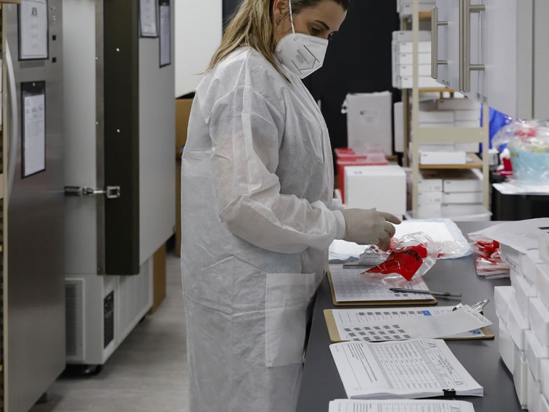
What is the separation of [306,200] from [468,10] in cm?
63

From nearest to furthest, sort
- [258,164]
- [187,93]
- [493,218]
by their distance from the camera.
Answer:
[258,164] → [493,218] → [187,93]

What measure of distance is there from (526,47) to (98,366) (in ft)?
10.6

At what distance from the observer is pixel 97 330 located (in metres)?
3.82

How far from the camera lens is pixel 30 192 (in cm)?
317

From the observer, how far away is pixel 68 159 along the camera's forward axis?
3736 millimetres

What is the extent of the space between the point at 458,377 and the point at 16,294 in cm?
196

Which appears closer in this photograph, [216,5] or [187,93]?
[187,93]

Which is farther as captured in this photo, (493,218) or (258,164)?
(493,218)

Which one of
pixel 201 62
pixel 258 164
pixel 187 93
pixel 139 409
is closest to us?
pixel 258 164

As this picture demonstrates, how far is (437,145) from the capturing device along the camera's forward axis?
16.7ft

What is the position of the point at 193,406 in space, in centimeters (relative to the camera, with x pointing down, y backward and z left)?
(51, -223, 20)

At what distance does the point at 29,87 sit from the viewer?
317 centimetres

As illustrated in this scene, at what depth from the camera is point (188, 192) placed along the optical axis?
2.12 metres

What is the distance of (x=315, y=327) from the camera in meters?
1.91

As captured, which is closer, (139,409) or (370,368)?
(370,368)

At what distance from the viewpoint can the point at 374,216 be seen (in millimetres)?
2196

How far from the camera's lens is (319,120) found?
7.11 ft

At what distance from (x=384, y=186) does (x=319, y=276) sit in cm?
281

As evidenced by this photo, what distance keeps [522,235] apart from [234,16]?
35.1 inches

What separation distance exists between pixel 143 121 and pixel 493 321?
7.57ft

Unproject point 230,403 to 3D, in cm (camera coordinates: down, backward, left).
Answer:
(46, -208, 10)

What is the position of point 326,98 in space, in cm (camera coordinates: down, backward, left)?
(-81, -667, -40)
